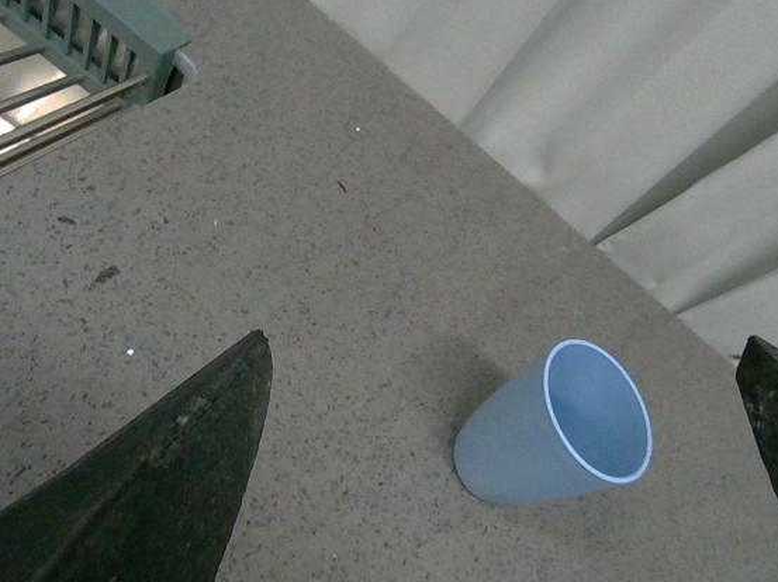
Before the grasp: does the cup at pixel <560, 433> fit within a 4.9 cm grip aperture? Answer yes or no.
No

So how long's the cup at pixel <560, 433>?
In the real world, the longest dimension of the cup at pixel <560, 433> is about 11.4 cm.

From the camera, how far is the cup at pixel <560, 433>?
The cup at pixel <560, 433> is at a depth of 27.4 cm.

